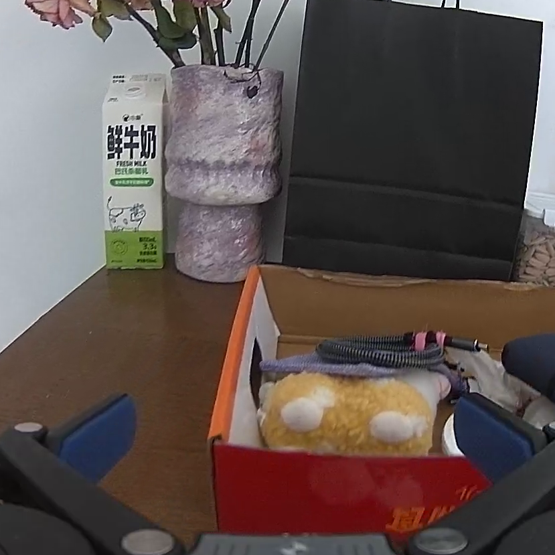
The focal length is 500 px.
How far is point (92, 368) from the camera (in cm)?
37.9
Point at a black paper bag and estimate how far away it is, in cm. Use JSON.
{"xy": [413, 132], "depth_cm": 48.9}
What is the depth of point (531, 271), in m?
0.52
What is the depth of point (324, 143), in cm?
50.4
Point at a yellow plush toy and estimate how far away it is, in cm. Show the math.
Position in the image: (316, 412)
Opposite edges: (259, 412), (435, 412)
Size in the image = 435 - 259 = 176 px
Actual size ≈ 10.2 cm
Depth = focal length · actual size / size in the image = 500 · 10.2 / 176 = 29.0 cm
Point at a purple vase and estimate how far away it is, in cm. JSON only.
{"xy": [223, 150], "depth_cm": 49.8}
